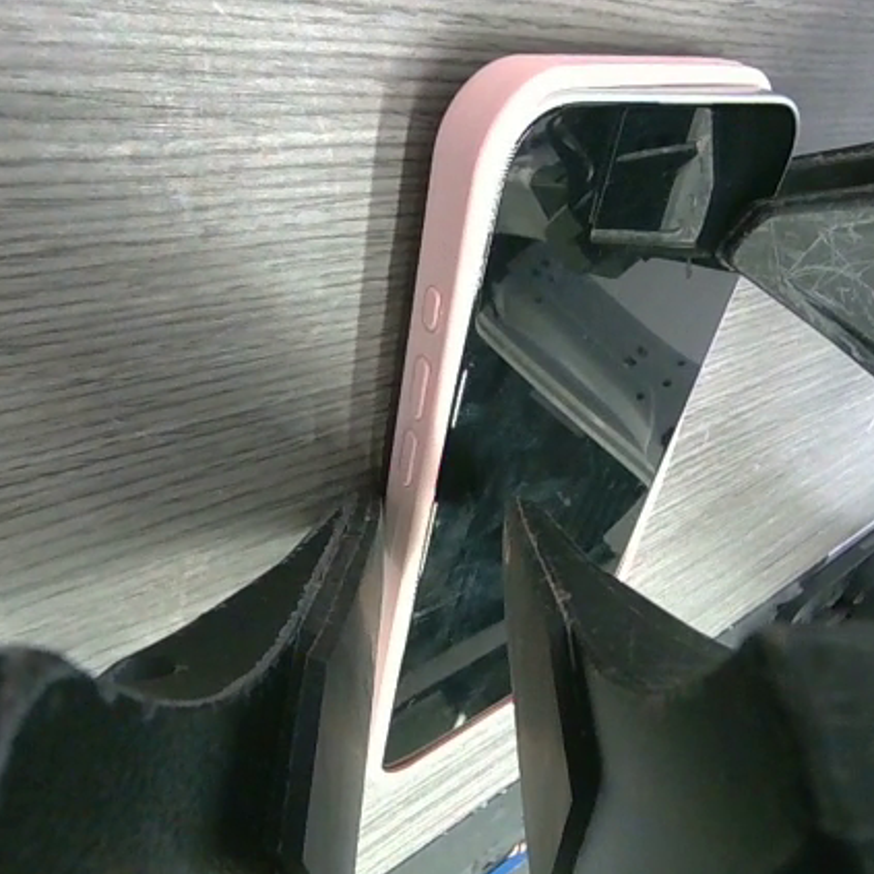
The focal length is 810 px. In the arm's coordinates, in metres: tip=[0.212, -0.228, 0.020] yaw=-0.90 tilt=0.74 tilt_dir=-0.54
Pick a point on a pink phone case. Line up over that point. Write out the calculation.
Pink phone case: at (484, 125)
Going straight down, the gripper lands at: (438, 508)
Error right in the image: about 0.007 m
Error up in the image: about 0.068 m
Image right, in the arm's axes = (cos(yaw), sin(yaw)) = (cos(-0.90), sin(-0.90)) = (0.622, -0.783)
Image up, in the arm's axes = (-sin(yaw), cos(yaw)) = (0.783, 0.622)
Move = error right * image right + error up * image up = 0.007 * (0.622, -0.783) + 0.068 * (0.783, 0.622) = (0.058, 0.037) m
New position = tip + move = (0.212, -0.228) + (0.058, 0.037) = (0.270, -0.191) m
Distance to move = sqrt(0.058^2 + 0.037^2) = 0.069 m
Lined up before moving (within 0.02 m)? 0.069 >= 0.02, so no
